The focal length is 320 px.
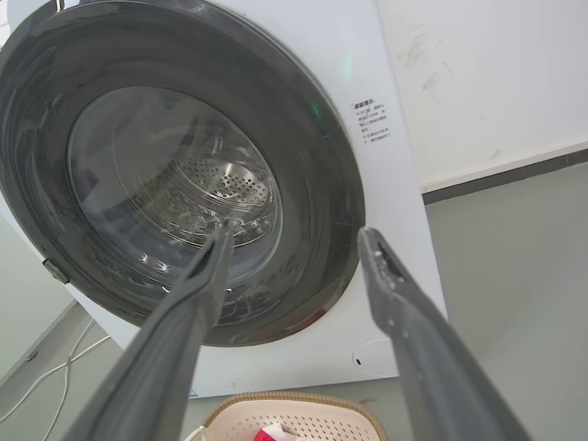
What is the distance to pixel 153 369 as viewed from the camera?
68mm

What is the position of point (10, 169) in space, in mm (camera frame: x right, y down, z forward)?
(-379, -68, 407)

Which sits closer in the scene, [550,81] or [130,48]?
[130,48]

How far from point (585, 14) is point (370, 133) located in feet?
2.58

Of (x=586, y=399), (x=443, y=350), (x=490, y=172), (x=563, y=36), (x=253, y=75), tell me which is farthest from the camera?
(x=490, y=172)

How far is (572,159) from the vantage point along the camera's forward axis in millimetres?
897

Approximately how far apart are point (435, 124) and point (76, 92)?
852 mm

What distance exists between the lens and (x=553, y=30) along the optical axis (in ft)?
2.40

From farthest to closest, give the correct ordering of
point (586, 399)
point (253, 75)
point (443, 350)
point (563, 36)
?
point (563, 36)
point (586, 399)
point (253, 75)
point (443, 350)

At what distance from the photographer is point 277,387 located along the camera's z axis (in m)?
0.66

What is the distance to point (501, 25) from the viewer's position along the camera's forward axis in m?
0.74

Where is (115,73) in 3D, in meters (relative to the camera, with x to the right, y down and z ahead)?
(-0.191, -0.156, 0.331)

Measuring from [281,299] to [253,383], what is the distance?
12.22 inches

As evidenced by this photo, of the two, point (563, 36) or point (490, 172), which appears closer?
point (563, 36)

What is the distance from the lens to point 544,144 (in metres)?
0.89

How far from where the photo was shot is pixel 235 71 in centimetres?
29.7

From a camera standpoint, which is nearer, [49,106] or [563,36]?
[49,106]

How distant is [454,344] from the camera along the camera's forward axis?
0.234ft

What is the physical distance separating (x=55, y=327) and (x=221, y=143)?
50.64 inches

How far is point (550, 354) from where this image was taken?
0.54m

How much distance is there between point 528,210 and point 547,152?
0.20m

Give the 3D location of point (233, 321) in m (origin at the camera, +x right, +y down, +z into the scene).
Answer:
(-0.097, 0.162, 0.509)

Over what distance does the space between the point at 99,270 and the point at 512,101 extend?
1.03m
